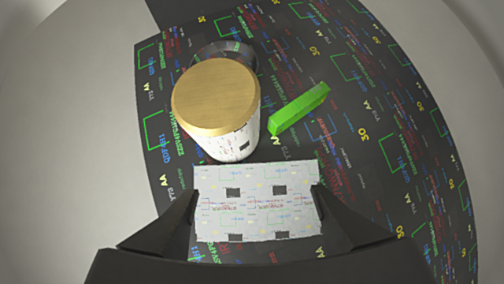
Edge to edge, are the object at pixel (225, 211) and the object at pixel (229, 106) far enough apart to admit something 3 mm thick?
yes
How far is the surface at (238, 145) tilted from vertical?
about 0 degrees
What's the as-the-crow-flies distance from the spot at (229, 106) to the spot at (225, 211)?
about 118 mm
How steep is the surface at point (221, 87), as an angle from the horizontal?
about 0 degrees
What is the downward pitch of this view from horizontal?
about 73 degrees
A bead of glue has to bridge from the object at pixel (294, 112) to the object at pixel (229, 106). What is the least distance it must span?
about 11 mm
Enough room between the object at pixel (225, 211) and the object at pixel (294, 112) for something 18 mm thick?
yes
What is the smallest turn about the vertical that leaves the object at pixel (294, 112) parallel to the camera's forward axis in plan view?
about 59 degrees
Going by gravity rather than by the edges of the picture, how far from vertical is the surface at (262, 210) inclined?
about 90 degrees
